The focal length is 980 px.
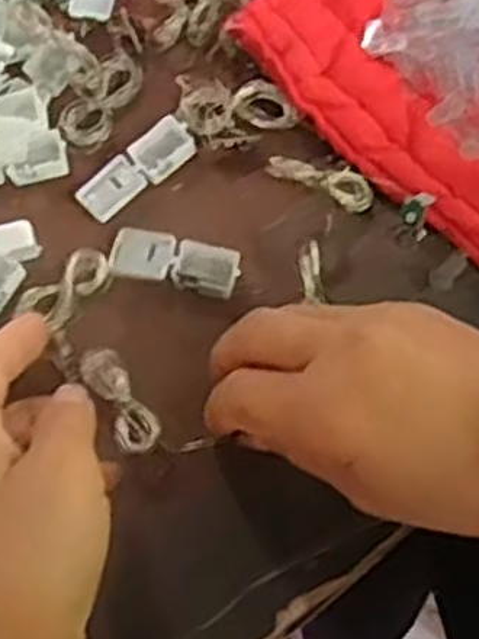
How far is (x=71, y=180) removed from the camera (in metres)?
0.43

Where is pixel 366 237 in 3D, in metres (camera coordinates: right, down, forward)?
(0.054, -0.035, 0.416)

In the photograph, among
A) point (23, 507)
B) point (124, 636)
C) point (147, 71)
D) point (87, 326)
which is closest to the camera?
point (23, 507)

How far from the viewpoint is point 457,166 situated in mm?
420

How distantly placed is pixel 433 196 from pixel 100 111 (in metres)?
0.15

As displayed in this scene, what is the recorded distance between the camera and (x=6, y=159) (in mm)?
427

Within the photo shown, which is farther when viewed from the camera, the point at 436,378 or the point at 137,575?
the point at 137,575

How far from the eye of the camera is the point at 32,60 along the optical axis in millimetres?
446

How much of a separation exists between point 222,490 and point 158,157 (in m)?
0.15

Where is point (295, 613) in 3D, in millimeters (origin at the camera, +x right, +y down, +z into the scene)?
(21, 109, 369)

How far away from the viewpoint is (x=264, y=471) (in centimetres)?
38.3

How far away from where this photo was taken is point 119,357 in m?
0.40

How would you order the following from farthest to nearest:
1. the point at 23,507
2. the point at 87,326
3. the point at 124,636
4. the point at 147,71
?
1. the point at 147,71
2. the point at 87,326
3. the point at 124,636
4. the point at 23,507

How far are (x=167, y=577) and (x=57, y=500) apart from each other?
93mm

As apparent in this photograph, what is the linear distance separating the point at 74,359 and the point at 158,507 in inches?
2.70

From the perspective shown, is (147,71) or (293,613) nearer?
(293,613)

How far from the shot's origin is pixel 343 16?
449mm

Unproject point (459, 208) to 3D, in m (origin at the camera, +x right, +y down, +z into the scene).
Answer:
(0.093, -0.047, 0.413)

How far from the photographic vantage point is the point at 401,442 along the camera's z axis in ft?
1.01

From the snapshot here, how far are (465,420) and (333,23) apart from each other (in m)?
0.22

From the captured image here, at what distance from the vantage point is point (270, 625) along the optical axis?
36.8cm

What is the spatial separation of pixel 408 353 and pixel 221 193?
150 mm

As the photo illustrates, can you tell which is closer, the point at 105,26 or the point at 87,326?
the point at 87,326
